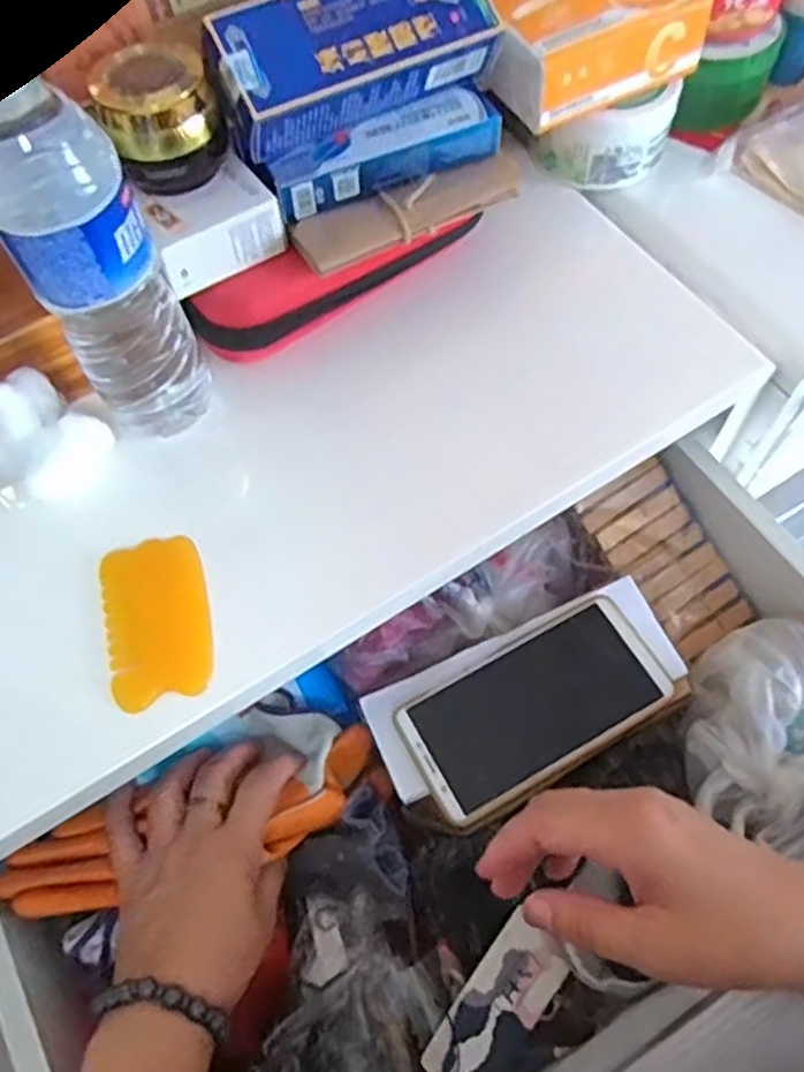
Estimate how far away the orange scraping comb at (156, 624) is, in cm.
41.4
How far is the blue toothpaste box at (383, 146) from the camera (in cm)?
45.7
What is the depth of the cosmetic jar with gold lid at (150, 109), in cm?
41.8
